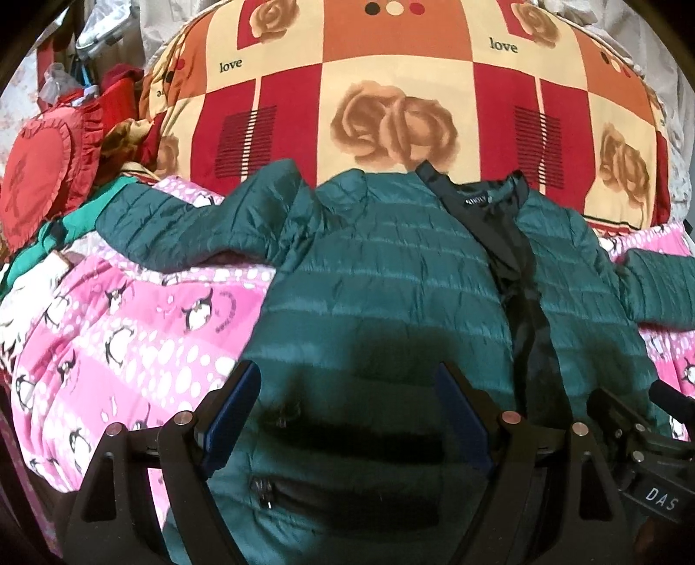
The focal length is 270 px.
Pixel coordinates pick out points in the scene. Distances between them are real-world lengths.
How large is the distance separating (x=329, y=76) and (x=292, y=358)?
44.6 cm

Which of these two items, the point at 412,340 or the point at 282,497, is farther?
the point at 412,340

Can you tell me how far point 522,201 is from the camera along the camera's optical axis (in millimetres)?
327

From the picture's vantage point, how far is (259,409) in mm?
156

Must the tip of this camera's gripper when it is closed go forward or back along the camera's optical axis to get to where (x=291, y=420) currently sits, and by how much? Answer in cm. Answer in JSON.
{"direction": "forward", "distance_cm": 2.1}

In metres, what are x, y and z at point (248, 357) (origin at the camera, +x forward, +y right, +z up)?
(0.183, -0.073, -0.048)

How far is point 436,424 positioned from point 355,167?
370 mm

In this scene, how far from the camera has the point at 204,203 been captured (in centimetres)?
39.9

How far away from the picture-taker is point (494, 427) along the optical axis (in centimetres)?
6.5

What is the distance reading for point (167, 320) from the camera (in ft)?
0.776

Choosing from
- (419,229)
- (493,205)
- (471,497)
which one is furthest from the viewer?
(493,205)

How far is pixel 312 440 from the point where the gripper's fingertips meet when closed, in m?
0.061

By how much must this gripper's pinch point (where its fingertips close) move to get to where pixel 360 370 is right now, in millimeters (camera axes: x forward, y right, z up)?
(45, 9, -19)

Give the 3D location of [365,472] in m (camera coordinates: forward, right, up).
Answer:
(0.129, 0.010, -0.104)

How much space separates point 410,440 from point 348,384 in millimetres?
55

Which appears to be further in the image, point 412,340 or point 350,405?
point 412,340

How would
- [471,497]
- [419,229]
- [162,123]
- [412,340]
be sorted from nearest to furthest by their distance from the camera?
1. [471,497]
2. [412,340]
3. [419,229]
4. [162,123]

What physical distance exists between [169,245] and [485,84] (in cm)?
54.1

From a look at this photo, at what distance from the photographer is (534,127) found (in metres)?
0.308

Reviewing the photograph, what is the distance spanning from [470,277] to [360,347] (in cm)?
13.1

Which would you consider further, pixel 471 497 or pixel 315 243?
pixel 315 243

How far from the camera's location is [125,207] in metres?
0.300

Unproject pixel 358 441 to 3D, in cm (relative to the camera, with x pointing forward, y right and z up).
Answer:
(14.3, 0.6, -9.0)

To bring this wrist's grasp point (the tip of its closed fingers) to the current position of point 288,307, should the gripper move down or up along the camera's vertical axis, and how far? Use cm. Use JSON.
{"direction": "up", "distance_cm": 2.2}

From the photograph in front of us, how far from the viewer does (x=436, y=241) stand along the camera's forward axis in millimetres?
278

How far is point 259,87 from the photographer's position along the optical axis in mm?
379

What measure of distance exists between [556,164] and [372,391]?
479 mm
